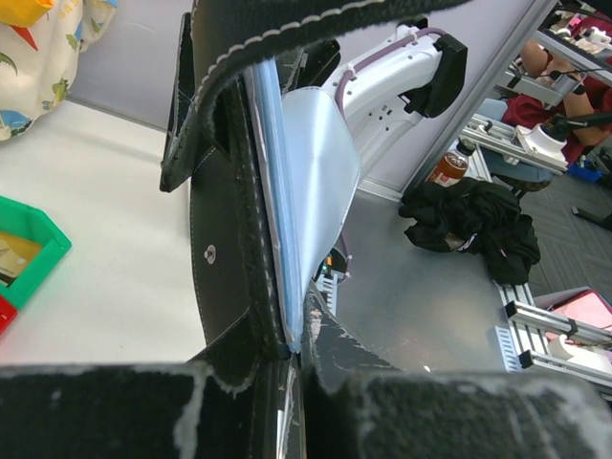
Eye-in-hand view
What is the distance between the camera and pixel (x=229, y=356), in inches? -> It's about 3.1 in away.
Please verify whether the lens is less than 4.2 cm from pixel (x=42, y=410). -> Yes.
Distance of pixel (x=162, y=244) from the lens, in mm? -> It's 675 mm away.
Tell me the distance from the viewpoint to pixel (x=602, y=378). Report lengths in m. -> Depth: 0.803 m.
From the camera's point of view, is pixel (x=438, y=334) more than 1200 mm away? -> No.
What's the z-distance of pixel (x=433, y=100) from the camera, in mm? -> About 542 mm from the camera.
